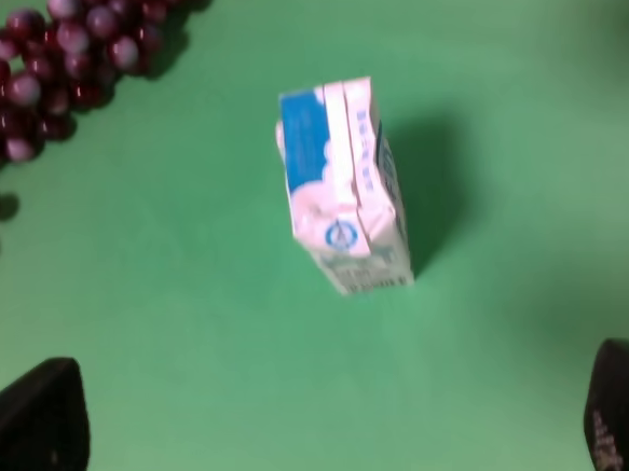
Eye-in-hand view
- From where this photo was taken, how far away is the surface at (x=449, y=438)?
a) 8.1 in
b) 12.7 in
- b) 12.7 in
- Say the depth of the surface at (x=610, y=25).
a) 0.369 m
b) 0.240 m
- a) 0.369 m
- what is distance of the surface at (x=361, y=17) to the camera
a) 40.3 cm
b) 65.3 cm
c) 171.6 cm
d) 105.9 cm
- a) 40.3 cm
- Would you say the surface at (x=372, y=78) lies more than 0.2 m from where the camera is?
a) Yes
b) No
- a) Yes
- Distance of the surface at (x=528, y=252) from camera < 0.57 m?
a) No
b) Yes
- b) Yes
